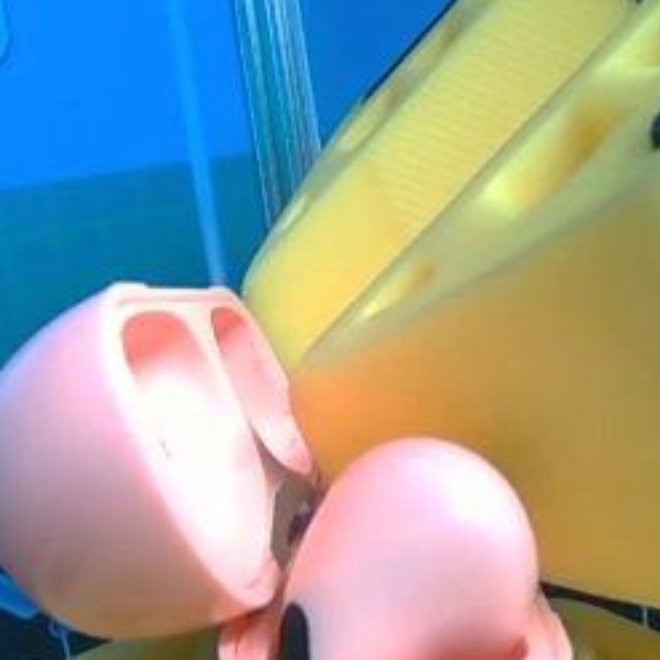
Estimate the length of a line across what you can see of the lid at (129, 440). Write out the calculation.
Physical span ≈ 2.3 cm
Opposite edges: (87, 301), (187, 631)
Span in the image = √((187 - 87)² + (631 - 301)²) = 345 px
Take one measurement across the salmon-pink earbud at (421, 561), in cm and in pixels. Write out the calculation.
Physical span ≈ 1.5 cm
Opposite edges: (287, 586), (531, 541)
Span in the image = √((531 - 287)² + (586 - 541)²) = 248 px
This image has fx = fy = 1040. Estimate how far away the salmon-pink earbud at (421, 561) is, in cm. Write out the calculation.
Distance = focal length × physical span / span in the image = 1040 × 1.5 / 248 = 6.3 cm
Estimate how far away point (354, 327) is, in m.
0.075
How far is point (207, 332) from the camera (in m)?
0.085
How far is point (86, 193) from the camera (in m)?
0.690
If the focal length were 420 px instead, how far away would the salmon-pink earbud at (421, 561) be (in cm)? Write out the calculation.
Distance = focal length × physical span / span in the image = 420 × 1.5 / 248 = 2.5 cm
